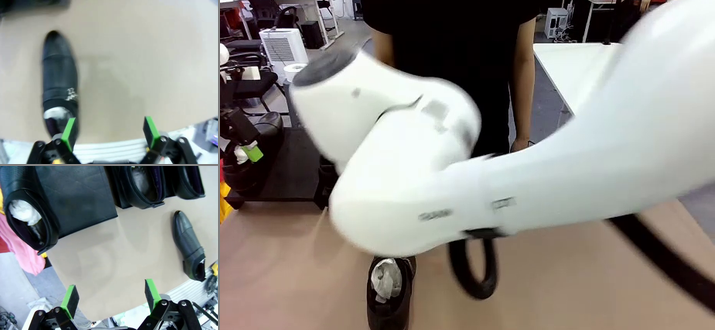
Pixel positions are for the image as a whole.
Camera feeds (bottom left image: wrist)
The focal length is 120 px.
Compared with the black stand @ (76, 196), is the spot at pixel (39, 218) closer to the camera?
A. No
B. Yes
Answer:
B
The spot at pixel (90, 253) closer than the spot at pixel (91, 171)?
A. Yes
B. No
Answer:
B
As seen in the photo, which lies farther from the camera: the spot at pixel (85, 302) or the spot at pixel (20, 219)?
A. the spot at pixel (20, 219)
B. the spot at pixel (85, 302)
Answer:
B
distance from camera to the spot at pixel (147, 310)?
A. 103.4 cm
B. 36.0 cm
C. 61.0 cm
Answer:
C
What's the range from the camera to the spot at pixel (160, 291)?
A. 94.4 cm
B. 45.7 cm
Answer:
B
What distance is there between the black stand @ (76, 196) and the spot at pixel (39, 218)?
A. 18.7 cm
B. 9.0 cm
Answer:
B
